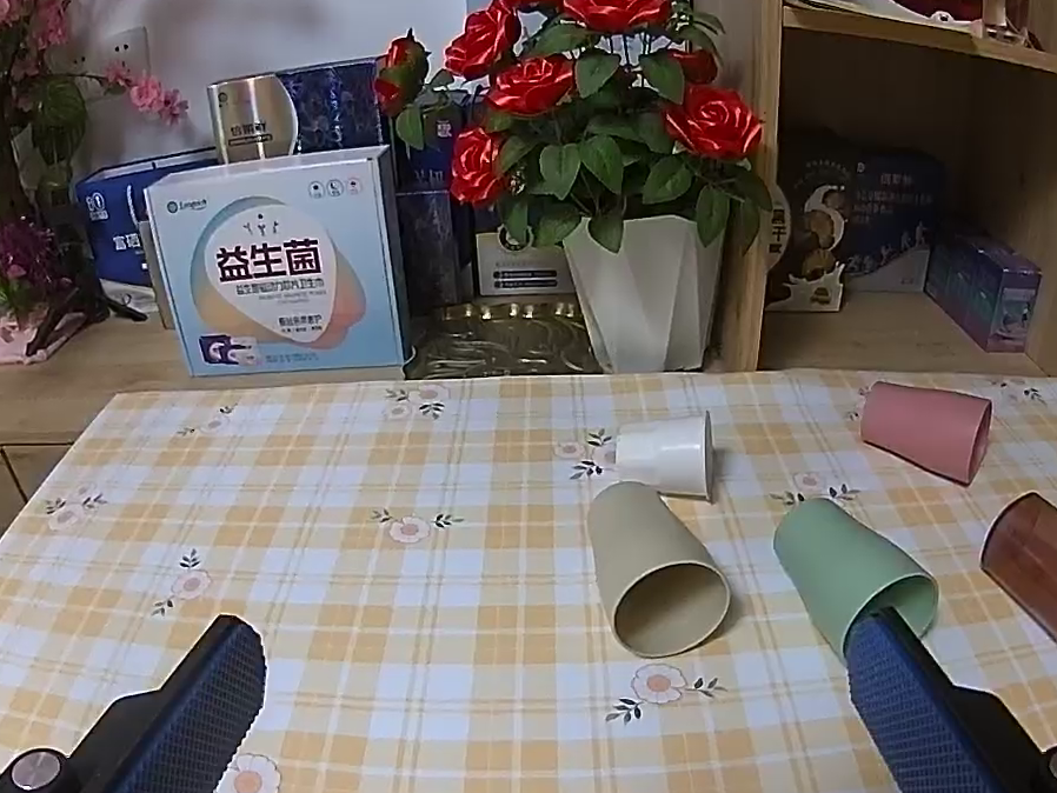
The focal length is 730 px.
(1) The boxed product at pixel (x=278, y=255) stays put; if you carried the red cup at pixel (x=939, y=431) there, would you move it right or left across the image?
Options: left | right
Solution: left
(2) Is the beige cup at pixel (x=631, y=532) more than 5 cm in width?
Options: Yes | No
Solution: Yes
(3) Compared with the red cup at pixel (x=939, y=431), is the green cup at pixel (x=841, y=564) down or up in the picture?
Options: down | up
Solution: down
